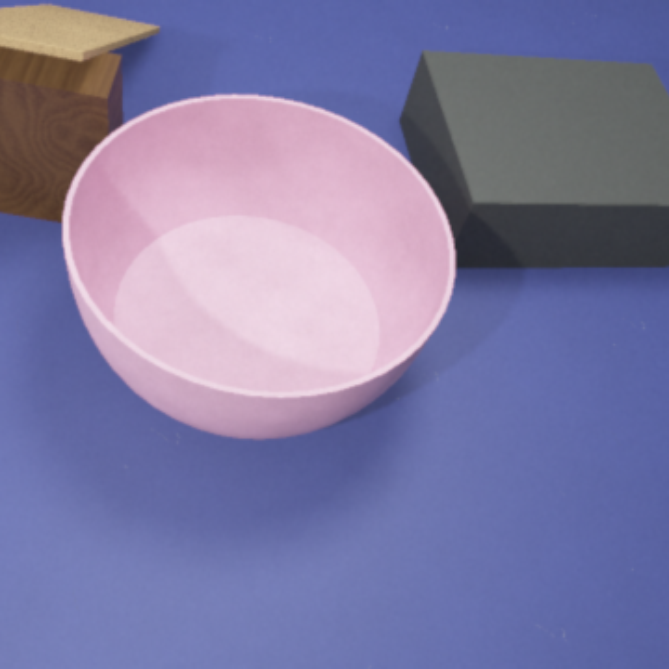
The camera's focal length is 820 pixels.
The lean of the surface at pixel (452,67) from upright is 90 deg.
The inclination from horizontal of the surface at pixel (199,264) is 0 deg.
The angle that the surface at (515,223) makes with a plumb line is 0 deg.
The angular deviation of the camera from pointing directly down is 36 deg.
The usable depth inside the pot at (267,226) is 75 millimeters.
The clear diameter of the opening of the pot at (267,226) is 185 millimeters.
